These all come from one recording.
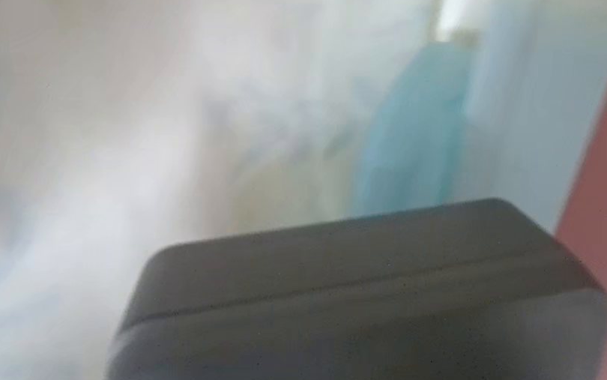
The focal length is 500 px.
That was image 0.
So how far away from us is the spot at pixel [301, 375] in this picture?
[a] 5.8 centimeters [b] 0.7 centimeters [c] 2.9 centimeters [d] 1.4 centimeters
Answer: [a] 5.8 centimeters
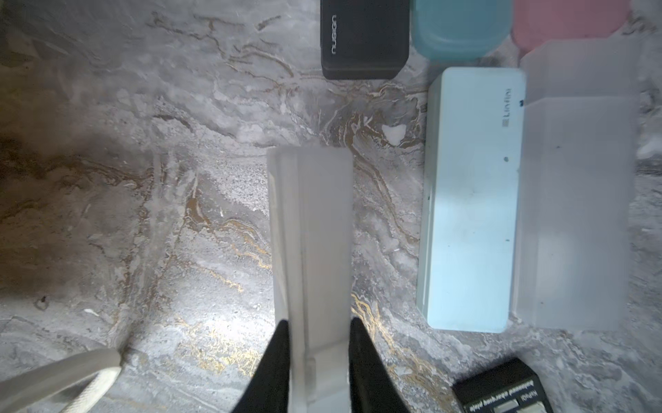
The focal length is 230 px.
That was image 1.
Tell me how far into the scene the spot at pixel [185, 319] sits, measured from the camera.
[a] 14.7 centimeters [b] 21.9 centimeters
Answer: [b] 21.9 centimeters
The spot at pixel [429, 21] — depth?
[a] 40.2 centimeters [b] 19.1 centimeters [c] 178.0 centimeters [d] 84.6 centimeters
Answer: [b] 19.1 centimeters
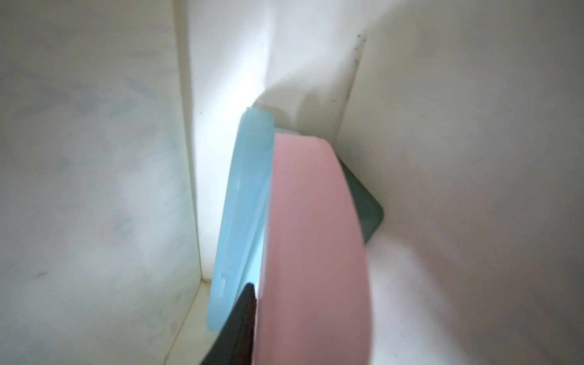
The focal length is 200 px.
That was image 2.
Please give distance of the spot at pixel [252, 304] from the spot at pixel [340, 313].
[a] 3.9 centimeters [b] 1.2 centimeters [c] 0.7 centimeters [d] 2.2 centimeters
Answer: [a] 3.9 centimeters
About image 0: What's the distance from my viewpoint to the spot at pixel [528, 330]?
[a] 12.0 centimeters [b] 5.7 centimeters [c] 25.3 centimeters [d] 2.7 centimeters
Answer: [b] 5.7 centimeters
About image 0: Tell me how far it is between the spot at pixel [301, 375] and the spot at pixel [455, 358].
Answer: 1.9 centimeters
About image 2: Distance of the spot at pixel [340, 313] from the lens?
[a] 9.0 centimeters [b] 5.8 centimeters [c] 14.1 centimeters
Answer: [b] 5.8 centimeters
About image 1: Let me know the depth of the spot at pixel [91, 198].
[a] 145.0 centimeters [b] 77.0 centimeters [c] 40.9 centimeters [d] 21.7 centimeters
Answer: [d] 21.7 centimeters
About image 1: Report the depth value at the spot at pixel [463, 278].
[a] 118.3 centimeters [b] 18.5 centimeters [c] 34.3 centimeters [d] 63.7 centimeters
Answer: [b] 18.5 centimeters
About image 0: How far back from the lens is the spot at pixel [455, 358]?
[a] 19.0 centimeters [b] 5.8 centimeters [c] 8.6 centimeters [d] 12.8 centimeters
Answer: [b] 5.8 centimeters
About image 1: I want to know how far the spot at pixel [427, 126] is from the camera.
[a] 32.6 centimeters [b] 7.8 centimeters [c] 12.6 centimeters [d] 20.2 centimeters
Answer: [d] 20.2 centimeters
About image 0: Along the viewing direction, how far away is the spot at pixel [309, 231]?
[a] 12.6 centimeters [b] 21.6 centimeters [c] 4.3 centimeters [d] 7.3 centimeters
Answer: [d] 7.3 centimeters
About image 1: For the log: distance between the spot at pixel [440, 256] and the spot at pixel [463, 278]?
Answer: 2.5 centimeters
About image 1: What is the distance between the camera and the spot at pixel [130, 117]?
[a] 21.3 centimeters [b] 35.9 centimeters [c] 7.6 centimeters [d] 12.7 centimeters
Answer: [a] 21.3 centimeters
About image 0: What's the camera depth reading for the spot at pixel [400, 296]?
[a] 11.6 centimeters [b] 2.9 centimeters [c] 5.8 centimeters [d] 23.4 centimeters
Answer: [c] 5.8 centimeters
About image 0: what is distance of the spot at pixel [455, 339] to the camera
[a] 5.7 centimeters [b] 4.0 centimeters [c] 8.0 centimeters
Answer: [a] 5.7 centimeters
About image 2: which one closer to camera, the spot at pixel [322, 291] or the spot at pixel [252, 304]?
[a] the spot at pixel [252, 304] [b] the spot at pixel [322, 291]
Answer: [b] the spot at pixel [322, 291]
